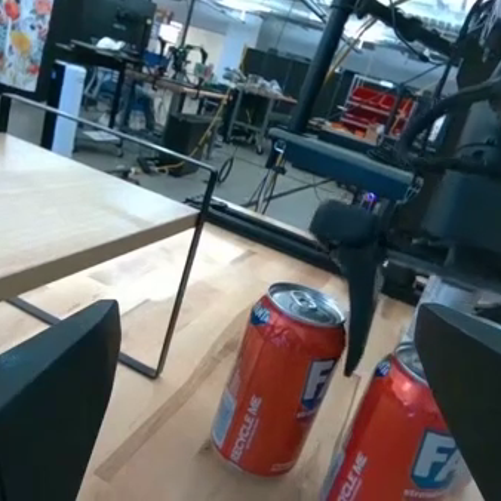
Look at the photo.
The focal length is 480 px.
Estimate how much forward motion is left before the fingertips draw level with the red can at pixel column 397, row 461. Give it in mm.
approximately 116 mm

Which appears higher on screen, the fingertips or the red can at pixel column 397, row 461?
the fingertips

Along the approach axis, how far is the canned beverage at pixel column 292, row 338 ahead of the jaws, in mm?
approximately 157 mm

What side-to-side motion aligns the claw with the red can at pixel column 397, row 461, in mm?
87 mm to the right

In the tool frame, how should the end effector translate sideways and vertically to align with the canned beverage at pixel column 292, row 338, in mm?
29 mm to the right, 101 mm down

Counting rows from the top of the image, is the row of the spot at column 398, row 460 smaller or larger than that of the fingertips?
larger

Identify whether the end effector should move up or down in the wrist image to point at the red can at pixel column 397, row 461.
down

